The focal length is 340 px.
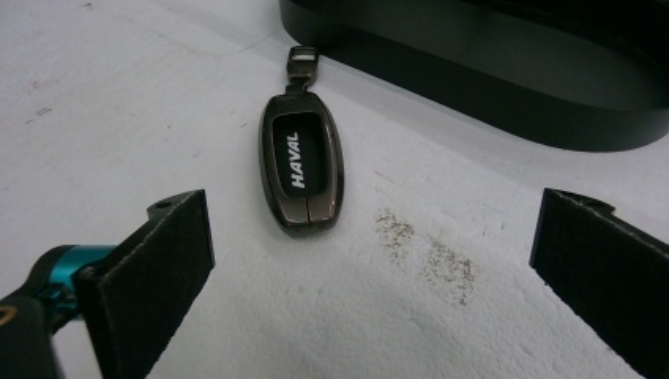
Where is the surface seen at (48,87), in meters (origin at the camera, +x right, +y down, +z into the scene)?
(-0.190, -0.067, 0.226)

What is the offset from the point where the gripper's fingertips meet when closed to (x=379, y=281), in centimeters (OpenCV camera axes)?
(1.0, 3.2, 3.1)

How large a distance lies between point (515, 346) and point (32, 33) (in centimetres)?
38.1

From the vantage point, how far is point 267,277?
5.70 inches

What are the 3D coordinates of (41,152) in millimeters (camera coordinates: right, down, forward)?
(-163, -20, 190)

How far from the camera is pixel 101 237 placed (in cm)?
15.7

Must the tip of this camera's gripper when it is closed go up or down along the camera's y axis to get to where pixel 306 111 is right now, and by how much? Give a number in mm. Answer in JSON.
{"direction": "up", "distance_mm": 47}

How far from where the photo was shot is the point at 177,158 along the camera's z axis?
186 mm

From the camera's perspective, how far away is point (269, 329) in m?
0.132

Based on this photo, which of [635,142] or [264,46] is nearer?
[635,142]

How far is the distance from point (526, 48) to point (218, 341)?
272 mm

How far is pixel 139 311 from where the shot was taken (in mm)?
62

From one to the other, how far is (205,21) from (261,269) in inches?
8.94

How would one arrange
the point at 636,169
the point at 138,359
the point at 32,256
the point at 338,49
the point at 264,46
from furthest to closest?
1. the point at 264,46
2. the point at 338,49
3. the point at 636,169
4. the point at 32,256
5. the point at 138,359

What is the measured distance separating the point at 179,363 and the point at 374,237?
92mm

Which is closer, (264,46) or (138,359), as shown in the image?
(138,359)

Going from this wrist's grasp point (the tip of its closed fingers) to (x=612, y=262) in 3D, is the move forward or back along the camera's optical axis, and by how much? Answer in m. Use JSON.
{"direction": "back", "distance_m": 0.042}

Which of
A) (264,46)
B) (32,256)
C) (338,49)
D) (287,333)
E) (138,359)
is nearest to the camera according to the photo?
(138,359)

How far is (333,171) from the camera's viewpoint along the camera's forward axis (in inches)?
6.30

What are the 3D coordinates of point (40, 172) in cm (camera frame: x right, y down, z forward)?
(-15.6, -0.9, 18.1)

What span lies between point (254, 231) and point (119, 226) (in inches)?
2.54

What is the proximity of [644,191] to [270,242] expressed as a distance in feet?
0.609

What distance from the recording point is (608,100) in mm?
213

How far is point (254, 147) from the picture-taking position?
190 millimetres

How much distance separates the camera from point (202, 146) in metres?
0.191

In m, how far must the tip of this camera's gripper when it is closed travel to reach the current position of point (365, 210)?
0.052
